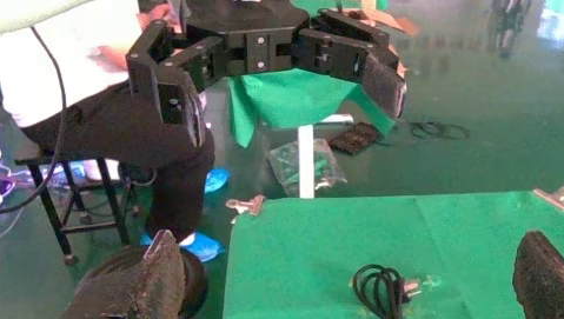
How far away does the surface at (32, 312) sit from the point where this was shot?
Depth: 171 centimetres.
Please tell me whether the surface at (239, 281) or the surface at (14, 306) is farther from the camera.
The more distant is the surface at (14, 306).
how far between the surface at (14, 306) and the surface at (455, 151)
Close to 191 centimetres.
